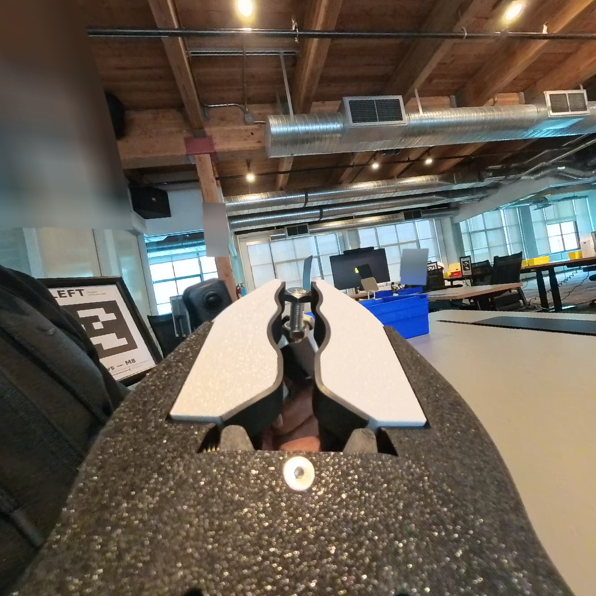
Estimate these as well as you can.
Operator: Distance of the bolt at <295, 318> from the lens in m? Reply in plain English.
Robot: It's 0.14 m away.
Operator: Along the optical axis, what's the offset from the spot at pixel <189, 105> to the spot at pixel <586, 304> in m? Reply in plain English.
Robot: The spot at pixel <586, 304> is 1.29 m farther back.
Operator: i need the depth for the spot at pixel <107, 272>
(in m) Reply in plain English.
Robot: 2.85 m.
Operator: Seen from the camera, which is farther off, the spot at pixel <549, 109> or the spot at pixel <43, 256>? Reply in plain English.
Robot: The more distant is the spot at pixel <549, 109>.
